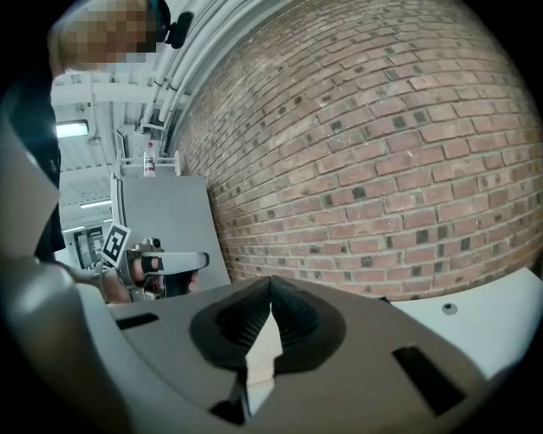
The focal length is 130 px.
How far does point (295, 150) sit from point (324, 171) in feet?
0.47

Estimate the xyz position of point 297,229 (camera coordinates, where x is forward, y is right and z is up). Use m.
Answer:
(0.523, 0.109, -0.062)

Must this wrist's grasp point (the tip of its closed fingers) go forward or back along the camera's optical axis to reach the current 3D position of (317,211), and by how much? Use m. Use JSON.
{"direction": "forward", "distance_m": 0.353}

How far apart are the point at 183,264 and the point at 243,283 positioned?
0.374 feet

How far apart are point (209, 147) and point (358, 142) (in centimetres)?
92.2

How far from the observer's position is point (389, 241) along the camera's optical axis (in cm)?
32.0

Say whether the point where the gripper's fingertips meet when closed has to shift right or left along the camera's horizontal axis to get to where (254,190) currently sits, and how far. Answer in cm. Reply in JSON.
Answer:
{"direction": "left", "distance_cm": 7.3}

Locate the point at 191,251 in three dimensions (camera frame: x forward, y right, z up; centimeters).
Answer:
(65.8, -46.1, -21.4)

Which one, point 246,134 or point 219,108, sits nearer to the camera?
point 246,134

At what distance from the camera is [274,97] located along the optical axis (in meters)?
0.47

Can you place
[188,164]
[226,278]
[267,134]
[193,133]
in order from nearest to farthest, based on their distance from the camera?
[267,134], [226,278], [193,133], [188,164]

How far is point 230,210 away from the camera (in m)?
0.78

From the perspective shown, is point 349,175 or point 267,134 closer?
point 349,175

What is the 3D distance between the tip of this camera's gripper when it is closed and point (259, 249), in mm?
595

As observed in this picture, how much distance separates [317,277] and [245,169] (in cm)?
62.5

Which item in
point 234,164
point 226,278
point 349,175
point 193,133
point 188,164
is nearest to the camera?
point 349,175

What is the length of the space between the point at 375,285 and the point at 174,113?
2422 mm

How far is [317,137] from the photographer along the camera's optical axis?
0.41 meters

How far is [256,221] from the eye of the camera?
65.8cm

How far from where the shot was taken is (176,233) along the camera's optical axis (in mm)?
610

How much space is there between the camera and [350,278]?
0.41 meters

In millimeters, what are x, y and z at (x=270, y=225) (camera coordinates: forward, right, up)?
(607, -4, -51)

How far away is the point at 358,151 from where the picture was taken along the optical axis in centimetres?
33.8

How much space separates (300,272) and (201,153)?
1.11 meters

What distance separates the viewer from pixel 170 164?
1.09 m

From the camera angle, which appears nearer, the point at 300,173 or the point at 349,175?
the point at 349,175

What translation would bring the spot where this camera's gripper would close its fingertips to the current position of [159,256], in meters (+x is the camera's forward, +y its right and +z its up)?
(0.037, -0.150, -0.007)
